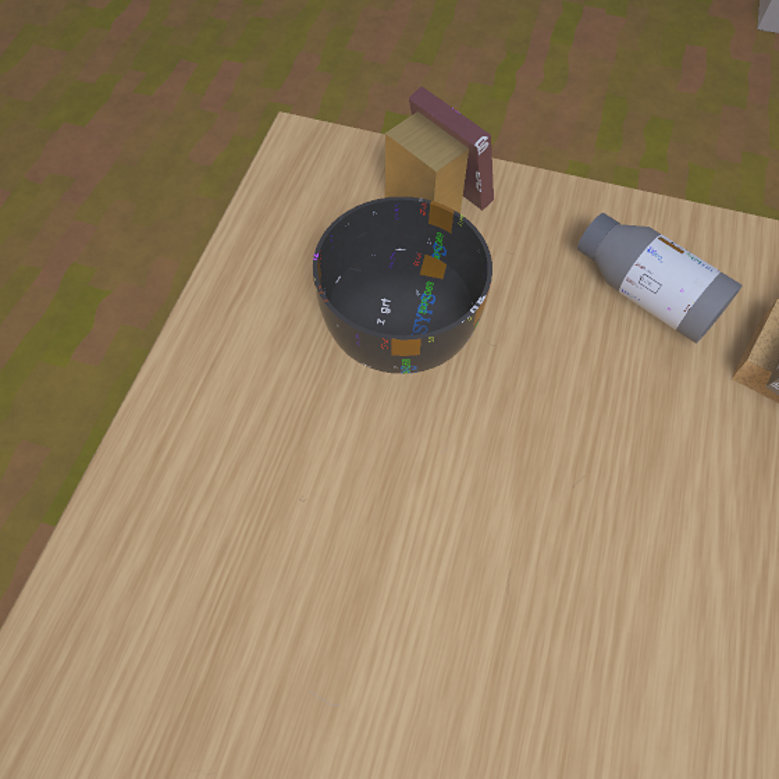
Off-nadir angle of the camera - 29 degrees
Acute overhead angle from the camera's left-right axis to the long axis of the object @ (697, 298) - 43 degrees
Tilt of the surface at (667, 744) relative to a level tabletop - 0 degrees
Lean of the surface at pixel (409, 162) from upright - 1 degree
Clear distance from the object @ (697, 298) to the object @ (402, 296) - 71 millimeters
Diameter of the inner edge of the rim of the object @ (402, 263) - 107 millimeters
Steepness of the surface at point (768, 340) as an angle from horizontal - 1 degree
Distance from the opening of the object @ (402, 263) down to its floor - 47 millimeters
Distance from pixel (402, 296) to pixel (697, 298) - 189 millimeters
